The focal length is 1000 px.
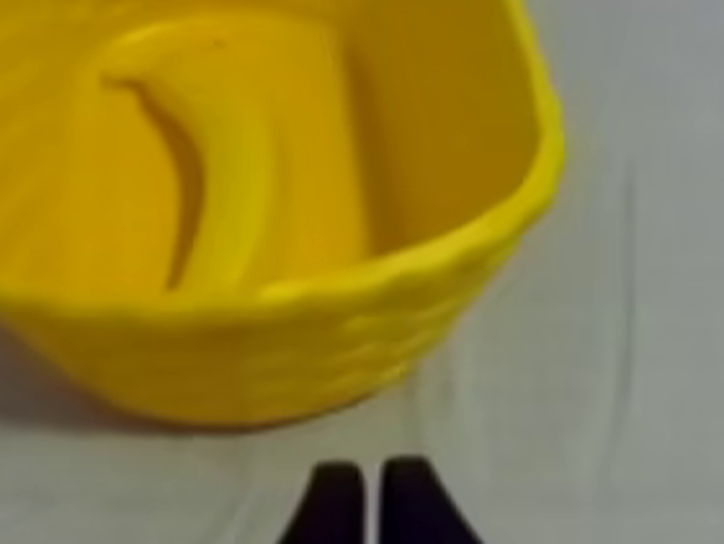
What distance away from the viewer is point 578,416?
36.4 centimetres

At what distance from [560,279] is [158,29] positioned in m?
0.209

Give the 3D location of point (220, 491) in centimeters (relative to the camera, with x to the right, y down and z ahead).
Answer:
(-4.9, 7.5, 33.5)

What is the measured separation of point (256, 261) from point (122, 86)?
117 millimetres

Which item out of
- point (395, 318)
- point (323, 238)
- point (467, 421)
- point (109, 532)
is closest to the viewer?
point (395, 318)

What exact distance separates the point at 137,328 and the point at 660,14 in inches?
14.49

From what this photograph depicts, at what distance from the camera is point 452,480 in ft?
1.139

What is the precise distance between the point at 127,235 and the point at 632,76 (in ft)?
0.834

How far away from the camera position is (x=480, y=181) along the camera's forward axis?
13.23 inches

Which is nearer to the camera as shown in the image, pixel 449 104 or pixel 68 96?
pixel 449 104

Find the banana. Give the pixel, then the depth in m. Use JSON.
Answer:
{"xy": [228, 145], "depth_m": 0.396}

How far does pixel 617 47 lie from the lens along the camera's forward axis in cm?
48.3

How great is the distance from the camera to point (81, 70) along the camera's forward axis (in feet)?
1.366

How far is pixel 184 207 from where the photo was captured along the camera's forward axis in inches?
15.55

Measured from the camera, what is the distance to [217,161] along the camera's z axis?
0.392 m

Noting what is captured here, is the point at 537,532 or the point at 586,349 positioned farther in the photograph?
the point at 586,349

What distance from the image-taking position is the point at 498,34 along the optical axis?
12.60 inches

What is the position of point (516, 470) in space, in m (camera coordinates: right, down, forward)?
(0.055, 0.071, 0.350)
